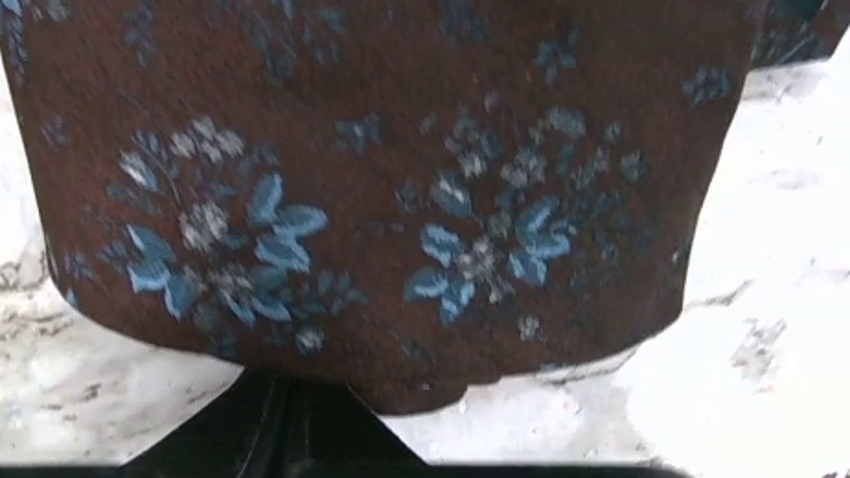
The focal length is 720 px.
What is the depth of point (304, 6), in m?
0.077
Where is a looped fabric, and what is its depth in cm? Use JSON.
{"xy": [376, 79], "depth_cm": 8.1}
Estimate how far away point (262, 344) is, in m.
0.096
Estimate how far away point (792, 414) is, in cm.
18.2
